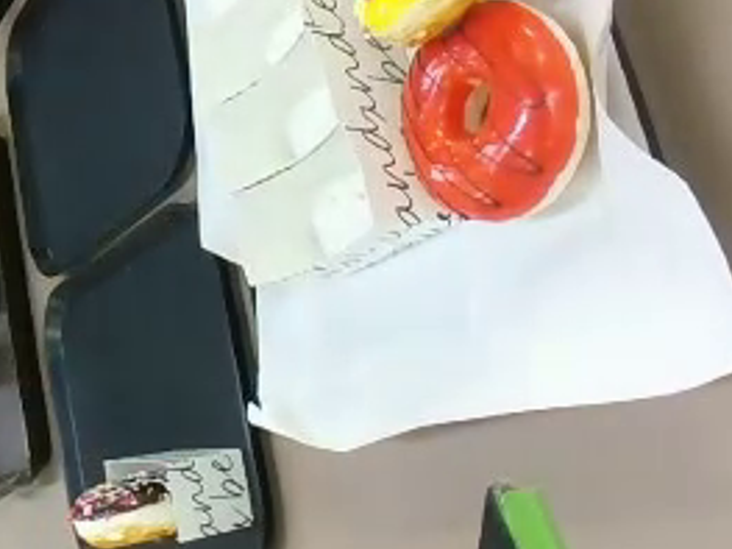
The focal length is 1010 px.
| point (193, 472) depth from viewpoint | 24.5 inches |
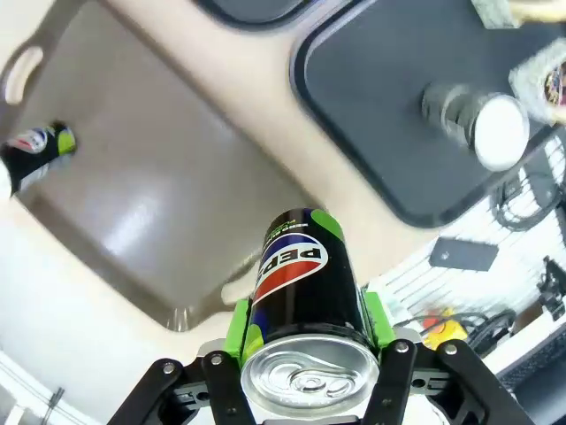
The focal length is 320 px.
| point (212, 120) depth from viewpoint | 11.8 inches |
